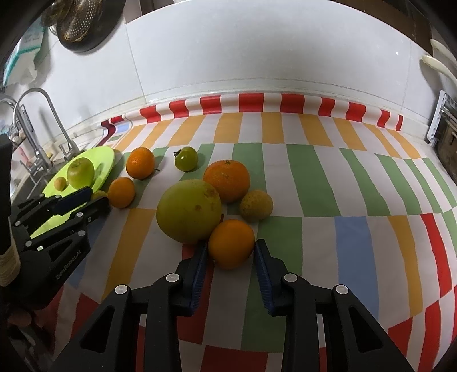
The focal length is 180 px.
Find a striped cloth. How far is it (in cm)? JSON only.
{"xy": [364, 215], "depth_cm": 13.6}
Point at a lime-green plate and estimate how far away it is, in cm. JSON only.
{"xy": [102, 156], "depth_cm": 24.2}
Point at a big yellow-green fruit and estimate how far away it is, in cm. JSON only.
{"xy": [189, 208], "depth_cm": 11.0}
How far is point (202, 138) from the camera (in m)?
0.25
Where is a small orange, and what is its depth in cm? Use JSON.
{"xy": [230, 243], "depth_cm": 10.9}
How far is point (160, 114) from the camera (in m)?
0.32
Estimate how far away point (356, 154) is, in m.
0.20
